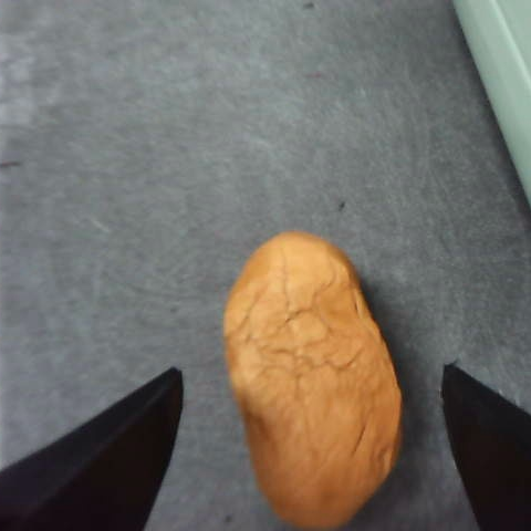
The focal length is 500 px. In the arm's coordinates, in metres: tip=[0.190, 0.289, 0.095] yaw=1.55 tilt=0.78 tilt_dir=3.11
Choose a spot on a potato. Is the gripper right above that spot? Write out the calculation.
Potato: pixel (312, 434)
Spot straight below the gripper: (313, 397)
Gap right in the picture ≈ 0.000 m
Gap up in the picture ≈ -0.010 m
Picture right, in the arm's axes = (cos(yaw), sin(yaw)) = (cos(1.55), sin(1.55)) = (0.021, 1.000)
Picture up, in the arm's axes = (-sin(yaw), cos(yaw)) = (-1.000, 0.021)
Move = gap right × picture right + gap up × picture up = 0.000 × (0.021, 1.000) + (-0.010) × (-1.000, 0.021) = (0.010, 0.000) m
New position = tip + move = (0.190, 0.289) + (0.010, 0.000) = (0.200, 0.289) m
Length of the move = √(0.010² + 0.000²) = 0.010 m
Lined up (within 0.02 m)? 0.010 < 0.02, so yes
